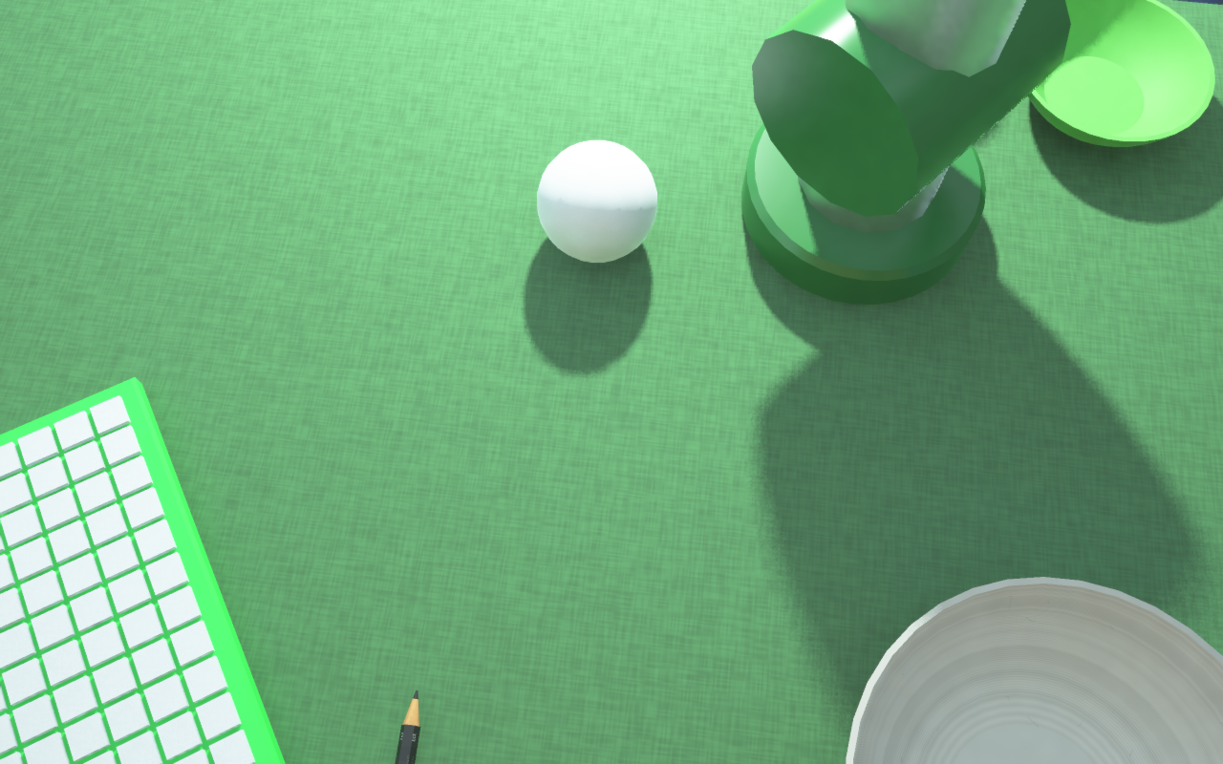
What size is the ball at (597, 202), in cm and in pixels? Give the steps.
Actual span ≈ 6.4 cm
Opposite edges: (597, 140), (597, 262)
Span in the image = 262 − 140 = 122 px
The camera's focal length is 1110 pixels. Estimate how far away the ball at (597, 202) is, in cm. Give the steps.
Depth = focal length × actual span / span in the image = 1110 × 6.4 / 122 = 58.2 cm
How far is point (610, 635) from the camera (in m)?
0.550
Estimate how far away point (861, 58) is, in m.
0.477
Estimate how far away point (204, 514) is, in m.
0.575
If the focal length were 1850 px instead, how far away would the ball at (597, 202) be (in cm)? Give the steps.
Depth = focal length × actual span / span in the image = 1850 × 6.4 / 122 = 97.0 cm
